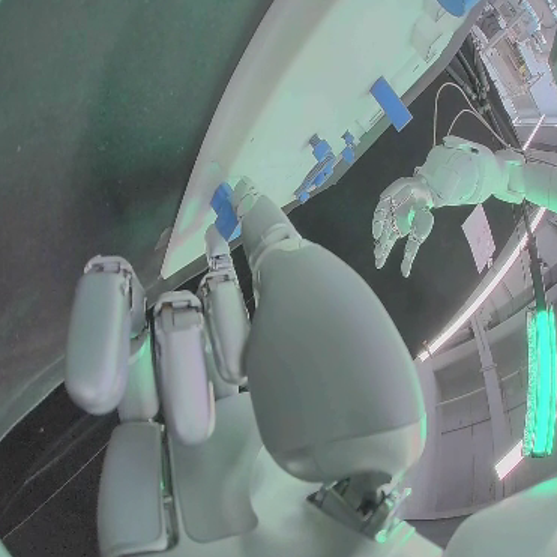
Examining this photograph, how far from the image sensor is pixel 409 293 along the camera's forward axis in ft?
3.416

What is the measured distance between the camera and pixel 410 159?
703 millimetres

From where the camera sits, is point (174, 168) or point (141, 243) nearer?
point (174, 168)

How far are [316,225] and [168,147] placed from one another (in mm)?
1007

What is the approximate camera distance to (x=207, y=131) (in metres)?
0.080

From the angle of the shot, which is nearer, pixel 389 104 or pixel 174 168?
pixel 174 168

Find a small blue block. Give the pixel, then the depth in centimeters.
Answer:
(391,99), 11.7 centimeters

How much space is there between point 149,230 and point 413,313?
51.53 inches

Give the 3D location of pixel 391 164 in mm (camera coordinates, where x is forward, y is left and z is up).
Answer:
(754, -496, 395)

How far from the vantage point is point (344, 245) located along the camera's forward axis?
3.238ft

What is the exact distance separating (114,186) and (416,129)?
3.278 ft

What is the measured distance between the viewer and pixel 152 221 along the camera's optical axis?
103 mm

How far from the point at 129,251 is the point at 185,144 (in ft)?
0.221

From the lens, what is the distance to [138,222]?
9.3 centimetres

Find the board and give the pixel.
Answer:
[326, 45]

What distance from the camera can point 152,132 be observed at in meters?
0.058

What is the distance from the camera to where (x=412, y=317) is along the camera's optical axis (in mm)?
1061

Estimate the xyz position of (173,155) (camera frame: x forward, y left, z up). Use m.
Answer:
(0.077, 0.047, 0.044)

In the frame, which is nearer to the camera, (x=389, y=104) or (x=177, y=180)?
(x=177, y=180)
